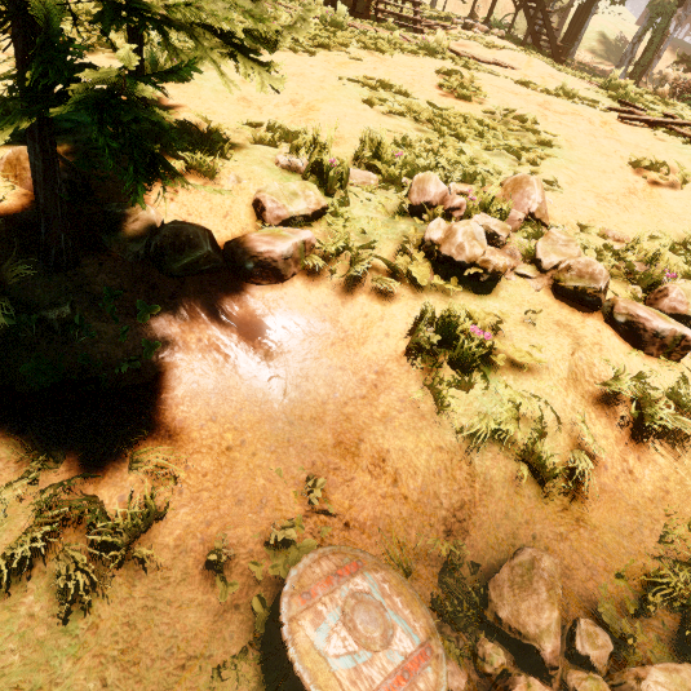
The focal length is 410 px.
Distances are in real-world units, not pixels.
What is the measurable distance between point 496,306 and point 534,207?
1191 millimetres

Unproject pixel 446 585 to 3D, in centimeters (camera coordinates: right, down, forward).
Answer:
(55, 130, 235)

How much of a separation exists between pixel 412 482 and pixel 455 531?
37 cm

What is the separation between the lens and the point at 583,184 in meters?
4.92

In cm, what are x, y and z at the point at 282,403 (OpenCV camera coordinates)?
(-39, 35, 253)

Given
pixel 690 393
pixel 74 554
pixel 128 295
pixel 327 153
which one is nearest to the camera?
pixel 74 554

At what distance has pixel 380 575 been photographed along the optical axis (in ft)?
6.97

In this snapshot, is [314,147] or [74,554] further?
[314,147]

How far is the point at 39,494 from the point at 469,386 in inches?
92.7

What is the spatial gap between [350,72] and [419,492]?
20.3ft

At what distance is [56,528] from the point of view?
1.84 m

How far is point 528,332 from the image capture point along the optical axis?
294cm

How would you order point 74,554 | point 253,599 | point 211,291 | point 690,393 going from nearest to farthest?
point 74,554, point 253,599, point 211,291, point 690,393

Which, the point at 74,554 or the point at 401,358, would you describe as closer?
the point at 74,554

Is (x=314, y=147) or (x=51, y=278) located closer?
(x=51, y=278)

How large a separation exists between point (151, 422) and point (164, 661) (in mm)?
1031

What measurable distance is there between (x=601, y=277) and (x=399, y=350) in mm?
1669

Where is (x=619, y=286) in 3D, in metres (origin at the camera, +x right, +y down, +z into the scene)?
(2.34, -0.52, 3.57)

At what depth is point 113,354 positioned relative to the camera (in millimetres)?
2199

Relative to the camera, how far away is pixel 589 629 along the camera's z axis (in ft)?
7.36

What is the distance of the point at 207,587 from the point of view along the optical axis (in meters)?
2.00

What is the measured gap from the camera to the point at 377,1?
13294 millimetres

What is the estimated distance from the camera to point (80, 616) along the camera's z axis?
1765 millimetres
